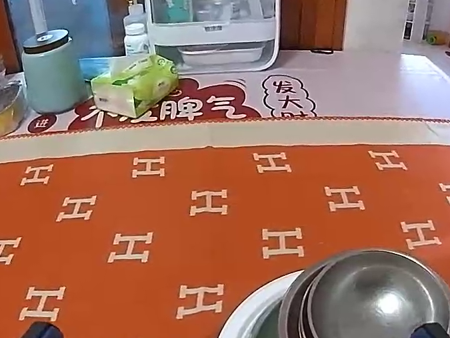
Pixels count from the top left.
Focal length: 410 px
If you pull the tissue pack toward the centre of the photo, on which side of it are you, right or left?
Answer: Right
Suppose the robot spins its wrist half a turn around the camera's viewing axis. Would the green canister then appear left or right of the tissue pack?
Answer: Right
